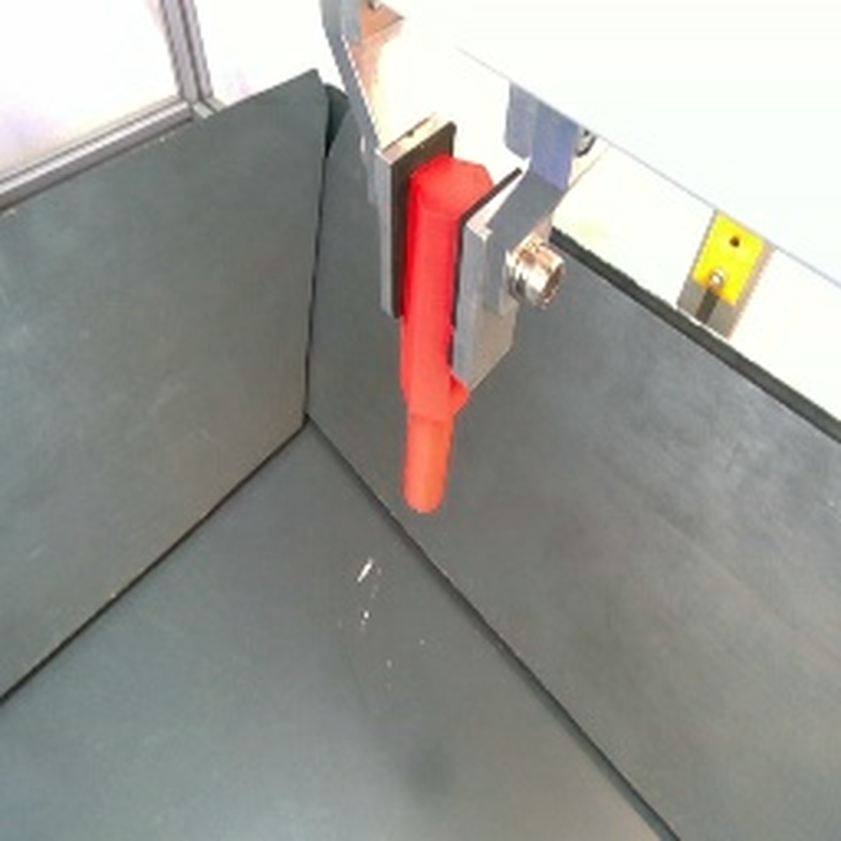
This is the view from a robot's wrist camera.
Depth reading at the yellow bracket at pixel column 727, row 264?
34.6 cm.
